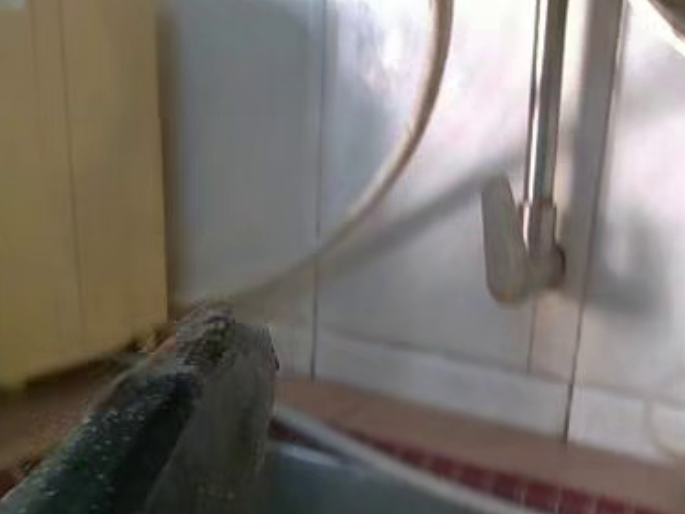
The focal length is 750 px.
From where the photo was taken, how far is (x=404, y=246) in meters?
0.491

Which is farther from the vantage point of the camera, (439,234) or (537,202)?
(439,234)

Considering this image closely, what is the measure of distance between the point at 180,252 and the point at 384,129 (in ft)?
0.648

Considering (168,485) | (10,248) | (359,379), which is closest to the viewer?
(168,485)

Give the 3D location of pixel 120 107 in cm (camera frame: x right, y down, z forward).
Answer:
(-14.2, -9.6, 51.3)

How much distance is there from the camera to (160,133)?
55.6 centimetres

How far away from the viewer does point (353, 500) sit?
426 mm

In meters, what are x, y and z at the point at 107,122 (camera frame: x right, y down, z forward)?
(-0.148, -0.085, 0.504)

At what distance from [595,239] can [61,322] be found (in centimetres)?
33.1

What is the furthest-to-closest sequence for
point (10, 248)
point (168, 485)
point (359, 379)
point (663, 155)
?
point (359, 379) > point (10, 248) > point (663, 155) > point (168, 485)

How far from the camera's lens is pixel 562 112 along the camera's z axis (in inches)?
16.67

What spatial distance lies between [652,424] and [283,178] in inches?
11.69

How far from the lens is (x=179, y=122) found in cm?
57.5

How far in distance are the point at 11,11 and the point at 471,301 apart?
0.308 m

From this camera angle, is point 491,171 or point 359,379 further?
point 359,379

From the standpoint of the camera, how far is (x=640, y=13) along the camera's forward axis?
1.283 ft

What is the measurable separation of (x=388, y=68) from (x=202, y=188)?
173 mm

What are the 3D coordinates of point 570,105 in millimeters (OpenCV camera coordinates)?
(132, -88, 421)

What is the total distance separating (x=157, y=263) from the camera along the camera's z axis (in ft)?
1.838

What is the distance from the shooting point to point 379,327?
1.672ft

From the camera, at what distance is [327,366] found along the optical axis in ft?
1.757

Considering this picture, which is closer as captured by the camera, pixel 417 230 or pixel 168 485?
pixel 168 485

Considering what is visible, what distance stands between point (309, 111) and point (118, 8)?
13.3 cm
